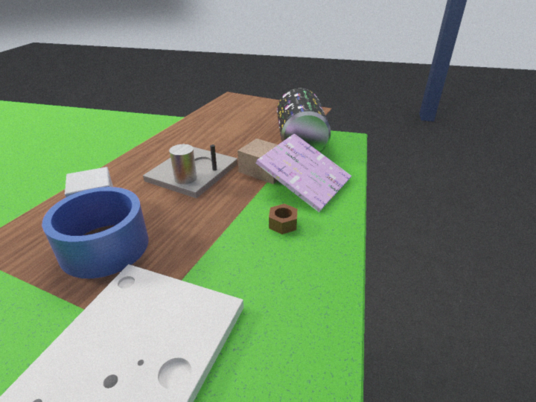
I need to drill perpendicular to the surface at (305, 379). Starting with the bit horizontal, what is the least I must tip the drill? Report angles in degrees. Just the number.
90

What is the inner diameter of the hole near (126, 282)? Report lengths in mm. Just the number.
15

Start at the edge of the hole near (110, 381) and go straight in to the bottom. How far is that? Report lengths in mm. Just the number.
10

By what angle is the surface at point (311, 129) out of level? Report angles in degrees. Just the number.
90

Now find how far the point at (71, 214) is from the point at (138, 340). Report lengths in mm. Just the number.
177

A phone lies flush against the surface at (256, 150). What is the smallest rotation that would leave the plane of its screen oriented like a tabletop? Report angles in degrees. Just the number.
0

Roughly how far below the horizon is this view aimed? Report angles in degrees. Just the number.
35

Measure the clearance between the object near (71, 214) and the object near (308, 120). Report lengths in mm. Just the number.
234

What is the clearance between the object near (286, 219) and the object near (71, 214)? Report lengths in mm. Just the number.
134

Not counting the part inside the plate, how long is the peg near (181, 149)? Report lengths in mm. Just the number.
43

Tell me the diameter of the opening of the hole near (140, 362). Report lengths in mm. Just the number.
5

